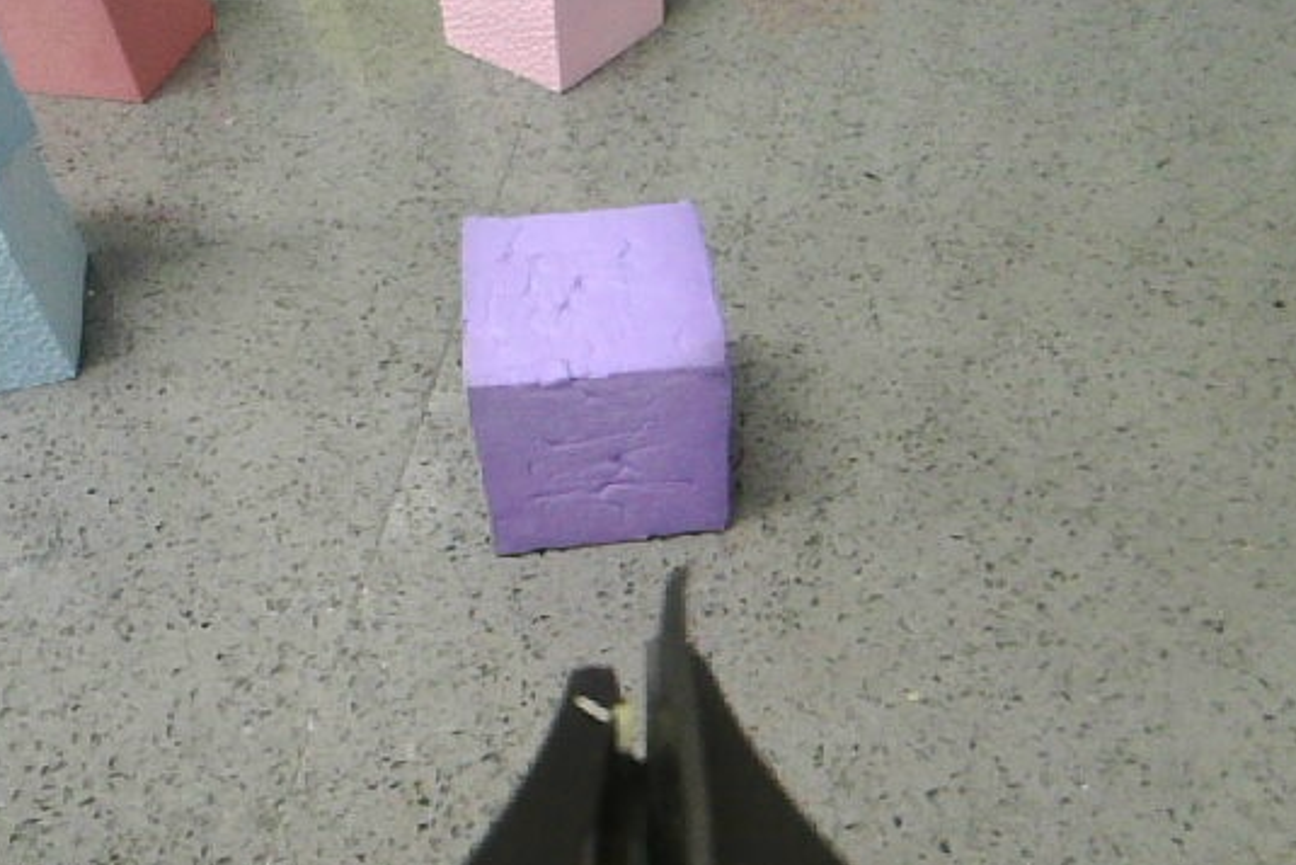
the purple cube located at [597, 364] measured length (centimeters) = 8.1
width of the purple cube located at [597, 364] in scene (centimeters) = 5.6
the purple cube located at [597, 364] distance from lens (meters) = 0.257
